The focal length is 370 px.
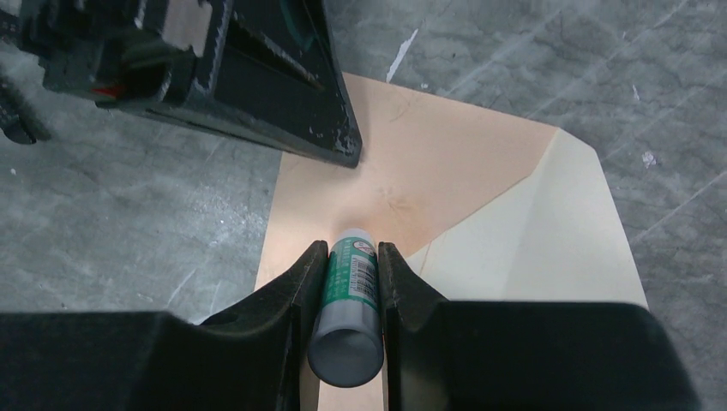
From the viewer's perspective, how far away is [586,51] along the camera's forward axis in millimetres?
154

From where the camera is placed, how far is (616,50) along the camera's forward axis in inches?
6.08

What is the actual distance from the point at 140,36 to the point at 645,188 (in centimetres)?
19.4

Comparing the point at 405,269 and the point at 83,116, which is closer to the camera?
the point at 405,269

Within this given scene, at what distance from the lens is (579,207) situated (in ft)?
0.542

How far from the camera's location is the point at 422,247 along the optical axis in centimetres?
16.8

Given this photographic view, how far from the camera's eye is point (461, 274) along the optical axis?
171 millimetres

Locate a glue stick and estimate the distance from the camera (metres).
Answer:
(350, 295), 0.107 metres

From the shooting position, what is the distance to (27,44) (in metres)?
0.092

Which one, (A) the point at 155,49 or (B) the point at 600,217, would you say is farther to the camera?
(B) the point at 600,217

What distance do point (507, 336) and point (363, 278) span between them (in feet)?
0.286

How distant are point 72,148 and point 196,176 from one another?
5.5 cm

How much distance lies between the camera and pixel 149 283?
172 mm

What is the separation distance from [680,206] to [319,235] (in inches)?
6.46

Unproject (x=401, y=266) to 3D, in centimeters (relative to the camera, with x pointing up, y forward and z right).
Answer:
(-1.9, 11.2, 0.9)

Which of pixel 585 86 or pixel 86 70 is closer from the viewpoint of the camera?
pixel 86 70

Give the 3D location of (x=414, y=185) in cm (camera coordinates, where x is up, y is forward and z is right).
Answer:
(0.8, 16.3, 1.9)

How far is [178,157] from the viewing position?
161 millimetres
